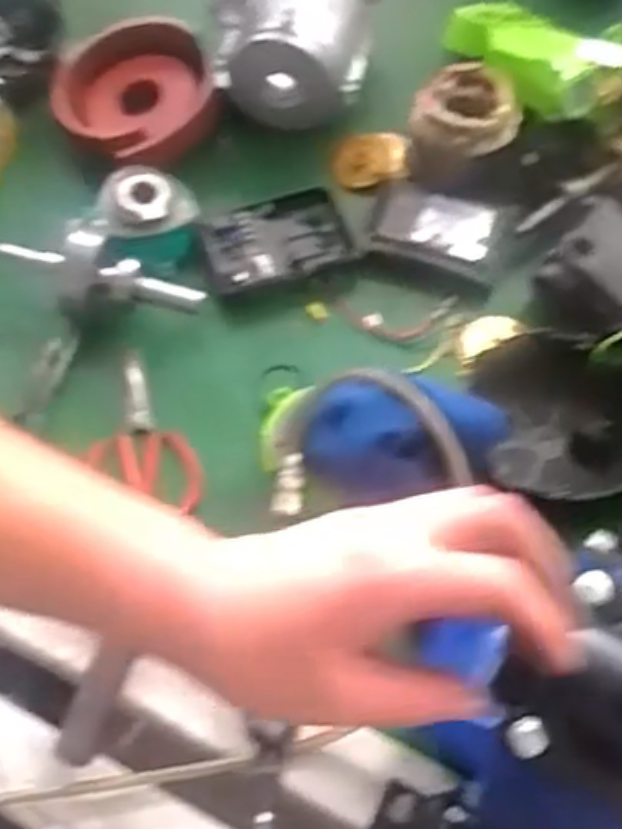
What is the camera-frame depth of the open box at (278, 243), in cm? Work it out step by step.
Edge pixels: (204, 263), (347, 224)
Physical span across the view ≈ 13.1 cm
Span in pixels = √((347 - 204)² + (263 - 224)²) = 148 px
Focal length ≈ 1040 px
Distance = focal length × physical span / span in pixels = 1040 × 13.1 / 148 = 92.1 cm
